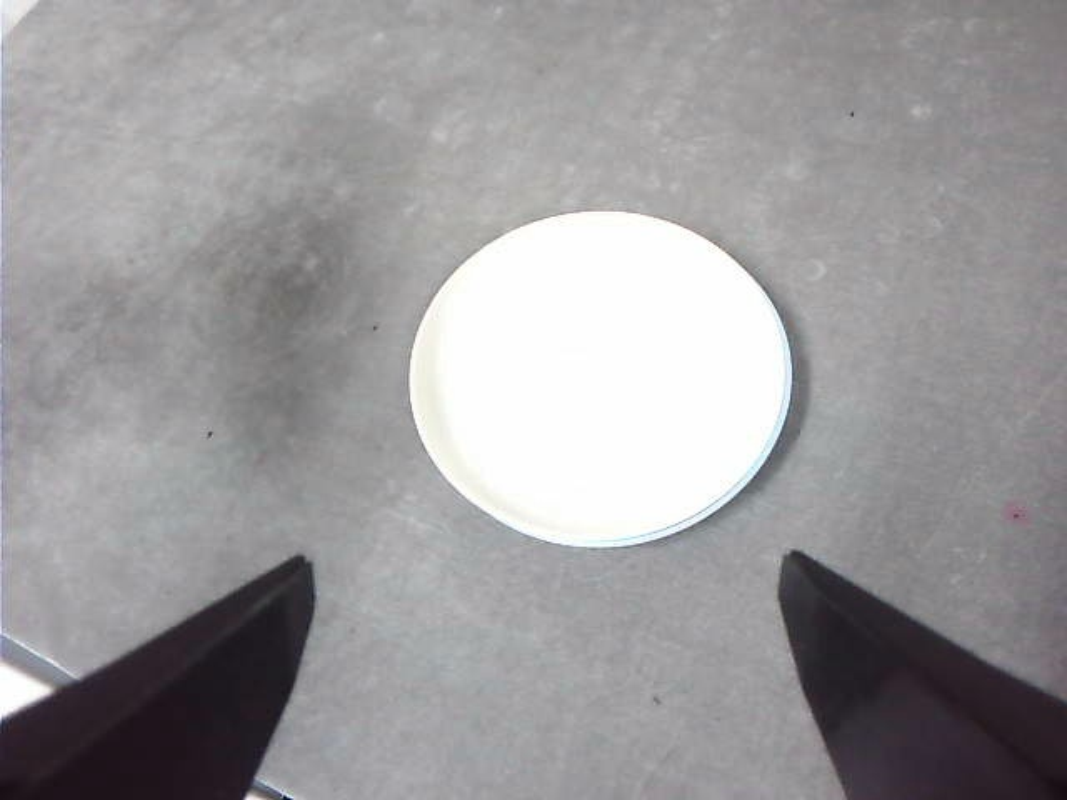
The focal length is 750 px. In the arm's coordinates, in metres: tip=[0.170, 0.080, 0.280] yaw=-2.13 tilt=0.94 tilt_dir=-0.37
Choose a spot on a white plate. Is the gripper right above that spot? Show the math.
White plate: pixel (601, 375)
Spot straight below the gripper: (688, 755)
Offset right in the picture ≈ -0.032 m
Offset up in the picture ≈ 0.200 m
Picture right, in the arm's axes = (cos(yaw), sin(yaw)) = (cos(-2.13), sin(-2.13)) = (-0.531, -0.848)
Picture up, in the arm's axes = (-sin(yaw), cos(yaw)) = (0.848, -0.531)
Move = offset right × picture right + offset up × picture up = -0.032 × (-0.531, -0.848) + 0.200 × (0.848, -0.531) = (0.187, -0.079) m
Goal = tip + move = (0.170, 0.080) + (0.187, -0.079) = (0.357, 0.001) m
Distance to move = √(0.187² + (-0.079)²) = 0.203 m
Lined up (within 0.02 m)? 0.203 ≥ 0.02, so no
